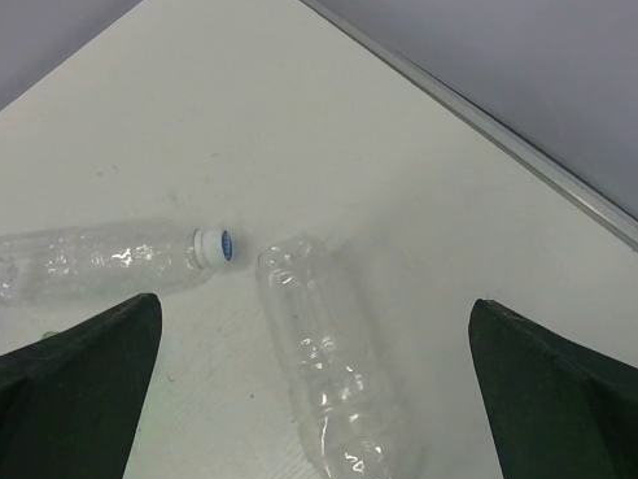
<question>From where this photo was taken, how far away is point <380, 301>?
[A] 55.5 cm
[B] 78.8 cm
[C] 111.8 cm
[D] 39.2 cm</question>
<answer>[D] 39.2 cm</answer>
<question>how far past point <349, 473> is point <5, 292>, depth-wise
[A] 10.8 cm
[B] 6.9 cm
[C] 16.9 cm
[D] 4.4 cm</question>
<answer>[A] 10.8 cm</answer>
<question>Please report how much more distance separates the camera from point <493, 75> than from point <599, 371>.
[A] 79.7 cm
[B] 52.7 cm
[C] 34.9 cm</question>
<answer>[C] 34.9 cm</answer>
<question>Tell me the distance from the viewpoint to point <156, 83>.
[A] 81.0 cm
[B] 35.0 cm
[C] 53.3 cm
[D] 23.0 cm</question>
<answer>[C] 53.3 cm</answer>
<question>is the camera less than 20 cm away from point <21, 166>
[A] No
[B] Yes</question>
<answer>[A] No</answer>
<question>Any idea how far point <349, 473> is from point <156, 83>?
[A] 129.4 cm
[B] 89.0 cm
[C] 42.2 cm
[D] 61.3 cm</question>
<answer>[C] 42.2 cm</answer>
